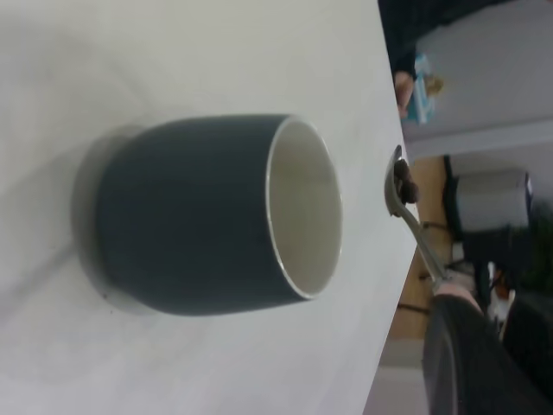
The range offset of the grey bin near (487,202) beyond point (270,139) is 299.3 centimeters.
Ranking point (200,401) and point (216,290) by depth, the farther comes out as point (200,401).
Point (372,316) lies at roughly 59.3 centimeters from the camera.
Point (422,95) has a depth from the camera of 135.3 centimeters.
Out of point (283,330) and point (348,128), the one further from the camera is point (348,128).
